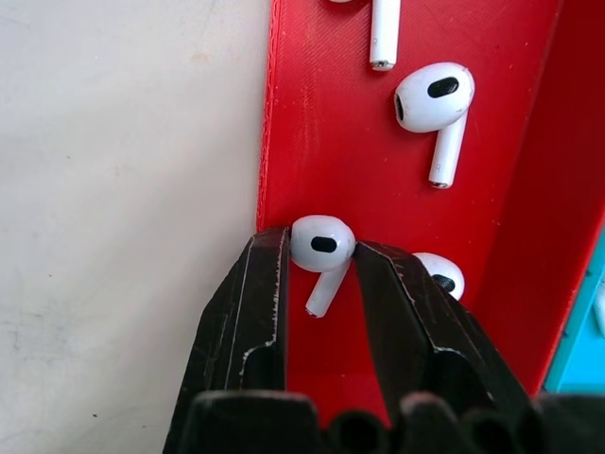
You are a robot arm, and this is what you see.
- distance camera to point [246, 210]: 10.3 centimeters
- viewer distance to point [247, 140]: 9.7 centimeters
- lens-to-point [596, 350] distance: 12.2 centimeters
